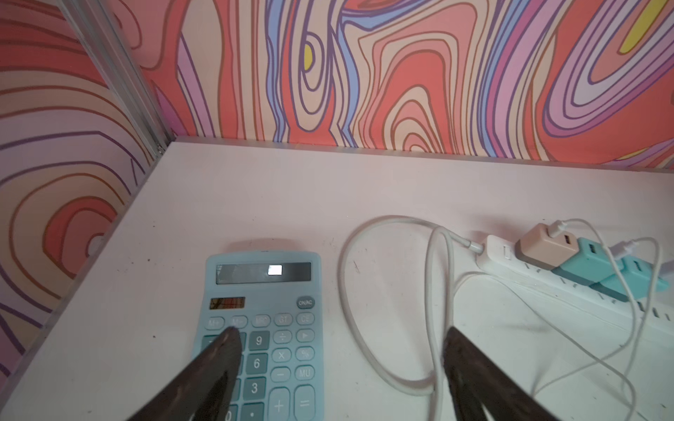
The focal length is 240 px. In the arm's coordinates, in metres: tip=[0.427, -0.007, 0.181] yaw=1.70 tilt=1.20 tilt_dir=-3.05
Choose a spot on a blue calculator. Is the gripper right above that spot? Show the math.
Blue calculator: pixel (262, 327)
Spot straight below the gripper: (320, 389)
Gap right in the image ≈ -0.058 m
Gap up in the image ≈ 0.043 m
Image right, in the arm's axes = (cos(yaw), sin(yaw)) = (cos(1.70), sin(1.70)) = (-0.129, 0.992)
Image up, in the arm's axes = (-sin(yaw), cos(yaw)) = (-0.992, -0.129)
Move = gap right · image right + gap up · image up = -0.058 · (-0.129, 0.992) + 0.043 · (-0.992, -0.129) = (-0.035, -0.063) m
New position = tip + move = (0.427, -0.007) + (-0.035, -0.063) = (0.392, -0.070) m
Distance to move = √((-0.035)² + (-0.063)²) = 0.072 m
Lined up (within 0.02 m)? 0.072 ≥ 0.02, so no
